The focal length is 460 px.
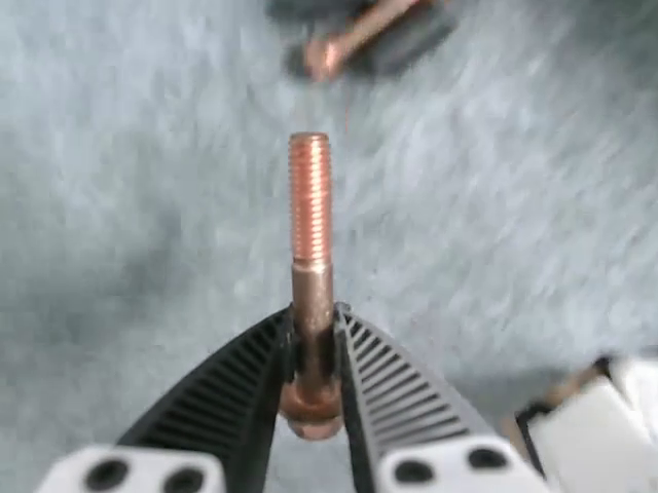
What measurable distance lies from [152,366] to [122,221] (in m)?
0.08

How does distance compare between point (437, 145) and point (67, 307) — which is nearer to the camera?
point (437, 145)

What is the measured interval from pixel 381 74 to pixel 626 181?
0.376 ft

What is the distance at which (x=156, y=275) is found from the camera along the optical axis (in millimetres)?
232

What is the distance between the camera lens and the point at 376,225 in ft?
0.70

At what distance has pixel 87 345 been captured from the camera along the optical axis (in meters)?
0.25

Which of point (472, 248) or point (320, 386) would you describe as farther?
point (472, 248)

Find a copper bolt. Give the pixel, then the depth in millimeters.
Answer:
(309, 205), 118 millimeters

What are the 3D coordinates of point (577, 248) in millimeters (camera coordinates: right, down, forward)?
(113, 0, 212)

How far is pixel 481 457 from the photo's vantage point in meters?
0.08

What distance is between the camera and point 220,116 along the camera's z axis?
0.660 ft

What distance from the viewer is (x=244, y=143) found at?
0.20 meters

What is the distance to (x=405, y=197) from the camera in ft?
0.68

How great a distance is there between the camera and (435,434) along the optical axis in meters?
0.08

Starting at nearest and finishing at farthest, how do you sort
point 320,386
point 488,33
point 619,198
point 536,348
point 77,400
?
point 320,386 → point 488,33 → point 619,198 → point 536,348 → point 77,400

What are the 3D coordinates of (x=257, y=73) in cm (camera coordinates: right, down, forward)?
(-3.0, -7.2, 19.4)

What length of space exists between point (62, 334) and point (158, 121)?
0.429 feet

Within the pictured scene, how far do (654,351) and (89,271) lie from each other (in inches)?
11.14
